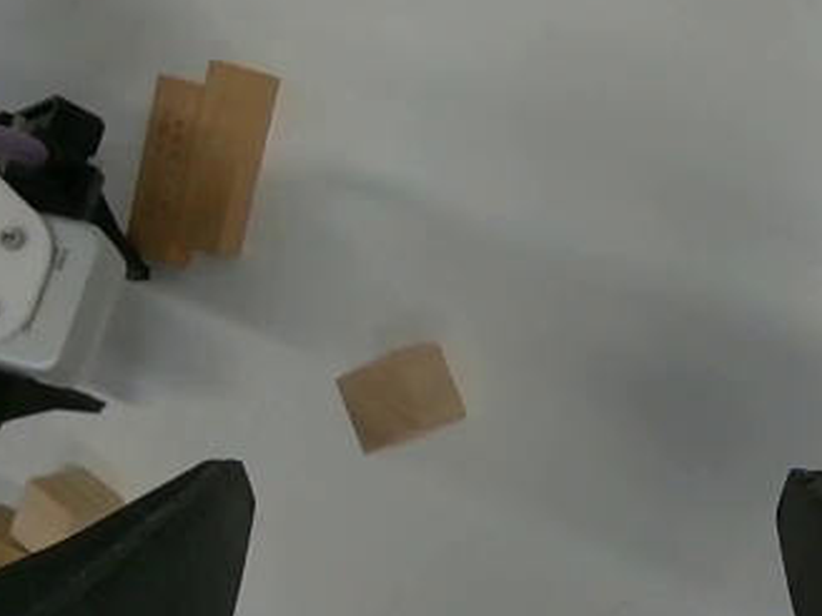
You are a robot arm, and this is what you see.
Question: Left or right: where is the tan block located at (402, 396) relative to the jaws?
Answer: left

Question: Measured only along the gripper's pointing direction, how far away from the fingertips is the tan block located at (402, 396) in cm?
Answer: 13.2

